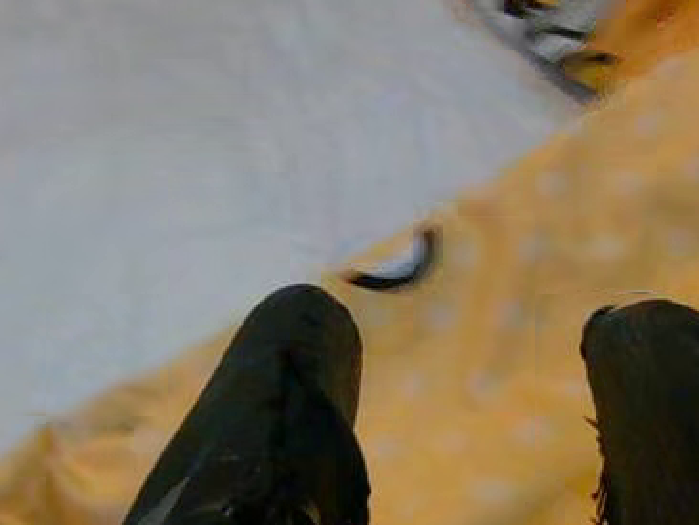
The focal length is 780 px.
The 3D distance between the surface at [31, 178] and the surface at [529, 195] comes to 33.8 centimetres.
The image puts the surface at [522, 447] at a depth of 23.3 centimetres.
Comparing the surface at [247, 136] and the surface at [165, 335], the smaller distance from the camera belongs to the surface at [165, 335].
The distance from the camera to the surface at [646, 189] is 26.1 centimetres.
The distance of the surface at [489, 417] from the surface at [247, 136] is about 29.1 centimetres.
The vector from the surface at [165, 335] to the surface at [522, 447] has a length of 18.5 centimetres.
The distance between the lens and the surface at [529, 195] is 28.3 centimetres.
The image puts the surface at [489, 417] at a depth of 24.6 centimetres.
